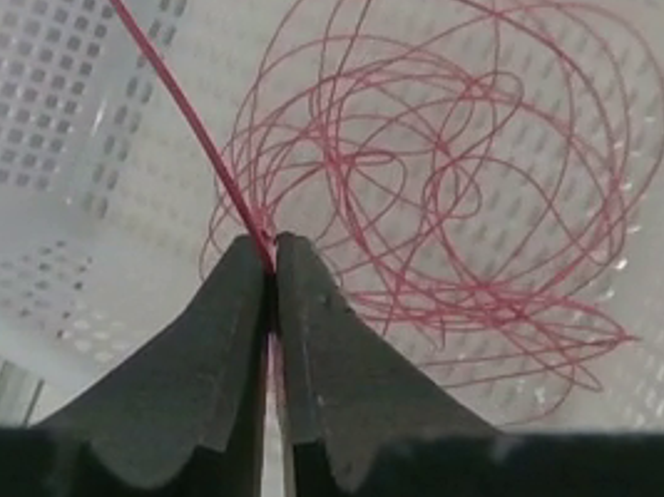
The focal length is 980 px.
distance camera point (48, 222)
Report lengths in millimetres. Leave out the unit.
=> 492
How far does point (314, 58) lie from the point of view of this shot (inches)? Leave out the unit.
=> 18.4
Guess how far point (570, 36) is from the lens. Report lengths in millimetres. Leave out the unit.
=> 436
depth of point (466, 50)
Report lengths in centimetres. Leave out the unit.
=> 44.8
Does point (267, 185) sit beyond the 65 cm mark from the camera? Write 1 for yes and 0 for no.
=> 0
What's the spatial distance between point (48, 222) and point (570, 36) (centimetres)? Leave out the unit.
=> 27.0
